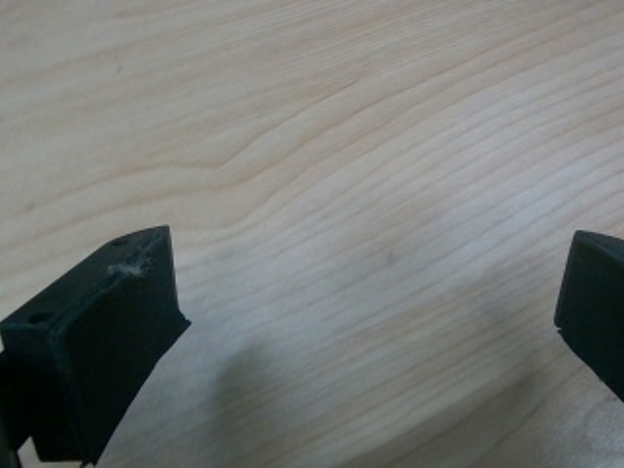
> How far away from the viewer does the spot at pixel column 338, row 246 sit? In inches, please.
4.9 inches.
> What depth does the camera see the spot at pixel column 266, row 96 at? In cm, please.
16.0 centimetres.
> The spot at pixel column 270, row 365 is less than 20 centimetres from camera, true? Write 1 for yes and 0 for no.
1
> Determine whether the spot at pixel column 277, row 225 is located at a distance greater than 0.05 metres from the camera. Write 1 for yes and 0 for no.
1
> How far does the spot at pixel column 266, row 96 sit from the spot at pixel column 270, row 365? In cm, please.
10.0 centimetres.
